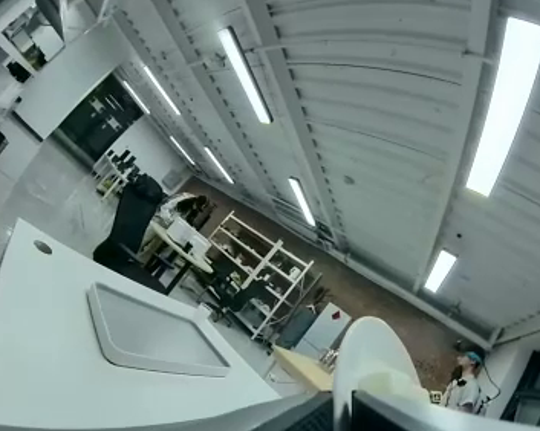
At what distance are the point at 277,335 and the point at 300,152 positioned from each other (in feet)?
9.526

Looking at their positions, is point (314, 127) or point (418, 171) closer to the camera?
point (418, 171)

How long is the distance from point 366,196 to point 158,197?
2.239m

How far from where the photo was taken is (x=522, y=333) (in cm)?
145.0

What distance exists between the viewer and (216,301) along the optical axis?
3.714m

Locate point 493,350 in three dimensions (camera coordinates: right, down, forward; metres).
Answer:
(3.319, 1.912, 1.980)

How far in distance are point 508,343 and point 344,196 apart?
3.255 metres

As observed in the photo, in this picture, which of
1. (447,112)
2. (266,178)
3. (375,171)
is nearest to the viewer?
(447,112)

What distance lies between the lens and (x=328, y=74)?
76.85 inches

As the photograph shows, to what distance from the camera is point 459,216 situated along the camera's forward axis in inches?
68.37

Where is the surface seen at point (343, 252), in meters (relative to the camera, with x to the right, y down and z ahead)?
(1.320, 0.657, 4.047)

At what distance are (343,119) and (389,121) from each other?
20.27 inches

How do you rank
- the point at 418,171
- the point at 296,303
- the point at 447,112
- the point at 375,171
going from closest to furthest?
the point at 447,112 → the point at 418,171 → the point at 375,171 → the point at 296,303

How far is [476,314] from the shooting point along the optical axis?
2.337 metres

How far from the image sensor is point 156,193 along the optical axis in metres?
1.837

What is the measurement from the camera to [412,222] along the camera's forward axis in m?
2.380

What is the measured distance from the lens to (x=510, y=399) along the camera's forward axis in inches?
44.03

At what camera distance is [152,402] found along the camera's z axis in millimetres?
295

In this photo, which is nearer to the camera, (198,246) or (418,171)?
(418,171)

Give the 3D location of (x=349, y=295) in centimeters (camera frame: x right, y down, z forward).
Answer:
(135.0, 137.8, 367.6)

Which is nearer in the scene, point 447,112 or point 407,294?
point 447,112

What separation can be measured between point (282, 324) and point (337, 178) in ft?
8.516

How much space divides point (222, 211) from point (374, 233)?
3707mm
